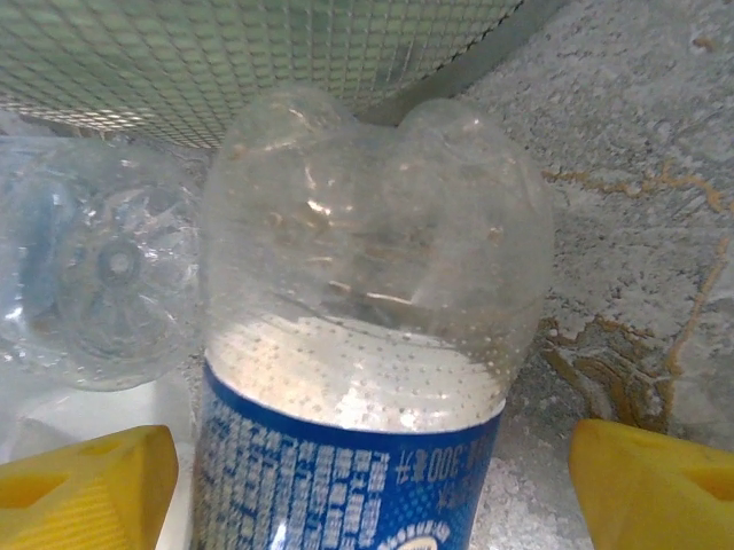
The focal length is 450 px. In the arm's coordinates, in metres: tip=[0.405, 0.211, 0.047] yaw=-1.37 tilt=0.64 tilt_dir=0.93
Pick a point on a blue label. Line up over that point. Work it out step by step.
Blue label: at (283, 481)
Going straight down, the gripper lands at: (373, 444)
Gap right in the picture ≈ 0.002 m
Gap up in the picture ≈ 0.006 m, ignoring height (the point only appears below the landing spot because of the viewpoint)
Picture right, in the arm's axes = (cos(yaw), sin(yaw)) = (cos(-1.37), sin(-1.37)) = (0.199, -0.980)
Picture up, in the arm's axes = (-sin(yaw), cos(yaw)) = (0.980, 0.199)
Move = gap right × picture right + gap up × picture up = 0.002 × (0.199, -0.980) + 0.006 × (0.980, 0.199) = (0.006, -0.001) m
Target = tip + move = (0.405, 0.211) + (0.006, -0.001) = (0.411, 0.210) m
Distance to move = √(0.006² + (-0.001)²) = 0.006 m
Lined up before moving (within 0.02 m)? 0.006 < 0.02, so yes
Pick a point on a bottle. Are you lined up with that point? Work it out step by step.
Bottle: at (100, 217)
Going straight down, the gripper lands at: (373, 444)
Gap right in the picture ≈ -0.067 m
Gap up in the picture ≈ 0.051 m
Picture right, in the arm's axes = (cos(yaw), sin(yaw)) = (cos(-1.37), sin(-1.37)) = (0.199, -0.980)
Picture up, in the arm's axes = (-sin(yaw), cos(yaw)) = (0.980, 0.199)
Move = gap right × picture right + gap up × picture up = -0.067 × (0.199, -0.980) + 0.051 × (0.980, 0.199) = (0.037, 0.076) m
Target = tip + move = (0.405, 0.211) + (0.037, 0.076) = (0.442, 0.287) m
Distance to move = √(0.037² + 0.076²) = 0.085 m
Lined up (within 0.02 m)? 0.085 ≥ 0.02, so no
